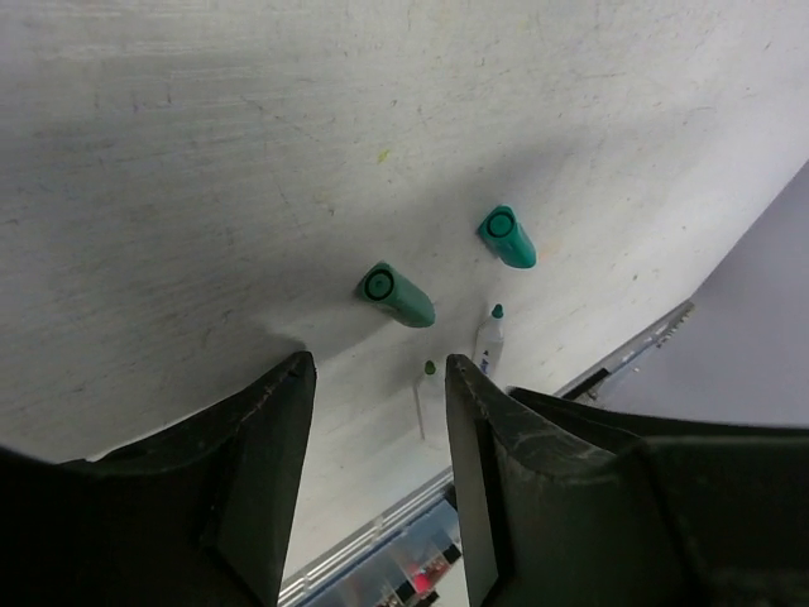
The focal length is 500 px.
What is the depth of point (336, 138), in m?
0.102
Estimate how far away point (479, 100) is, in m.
0.121
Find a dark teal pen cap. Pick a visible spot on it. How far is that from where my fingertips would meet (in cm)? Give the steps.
Where the fingertips would meet: at (377, 364), depth ≈ 14.9 cm
Dark teal pen cap: at (501, 230), depth ≈ 16.1 cm
Forward = object depth - fingertip depth = 16.1 - 14.9 = 1.2 cm
Right of the fingertips ≈ 4.0 cm
Down from the fingertips ≈ -4.2 cm
Total distance = √(forward² + right² + down²) = √(1.2² + 4.0² + (-4.2)²) = 5.9 cm
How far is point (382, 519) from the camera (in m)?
0.399
